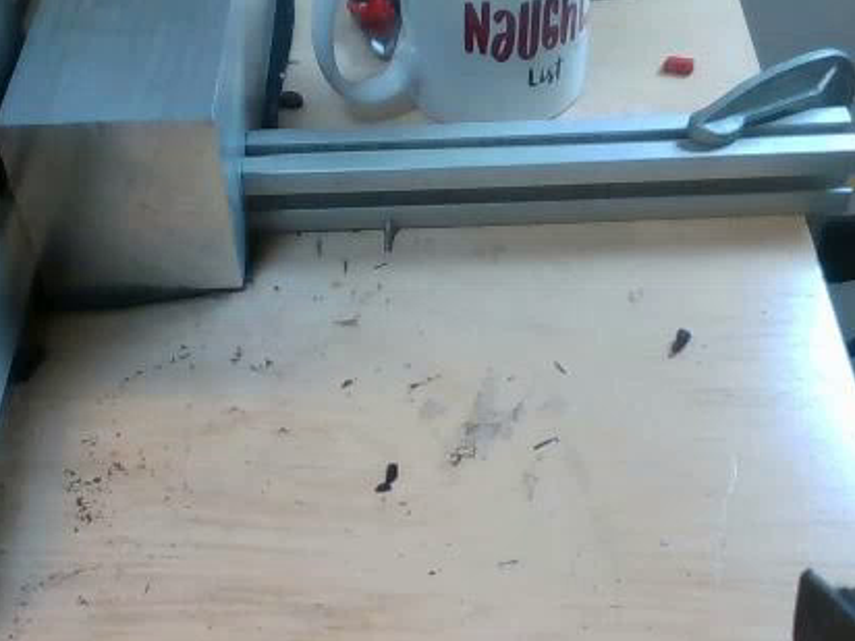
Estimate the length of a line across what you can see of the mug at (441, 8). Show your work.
True span: about 11.2 cm
Edges: (314, 8), (588, 8)
Span in the image = 588 - 314 = 274 px
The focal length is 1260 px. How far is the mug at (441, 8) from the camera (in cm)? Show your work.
Depth = focal length * true span / span in the image = 1260 * 11.2 / 274 = 51.5 cm
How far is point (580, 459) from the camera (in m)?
0.420
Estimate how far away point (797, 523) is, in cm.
39.7
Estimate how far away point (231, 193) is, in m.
0.463
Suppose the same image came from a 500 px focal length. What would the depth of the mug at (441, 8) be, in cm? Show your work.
Depth = focal length * true span / span in the image = 500 * 11.2 / 274 = 20.4 cm
